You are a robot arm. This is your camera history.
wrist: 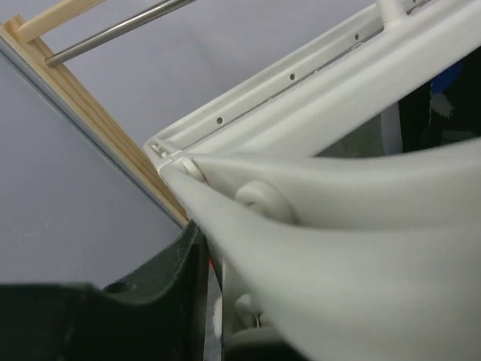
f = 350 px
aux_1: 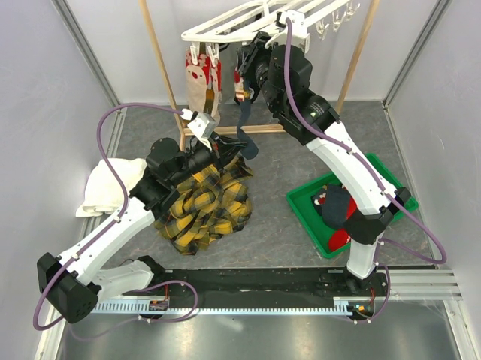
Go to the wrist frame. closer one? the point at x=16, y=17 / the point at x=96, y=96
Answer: the point at x=16, y=17
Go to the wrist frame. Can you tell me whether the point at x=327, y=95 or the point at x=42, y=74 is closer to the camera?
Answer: the point at x=327, y=95
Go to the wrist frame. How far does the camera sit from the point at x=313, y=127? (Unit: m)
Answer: approx. 0.135 m
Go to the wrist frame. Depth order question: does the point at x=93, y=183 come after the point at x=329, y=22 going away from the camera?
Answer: yes
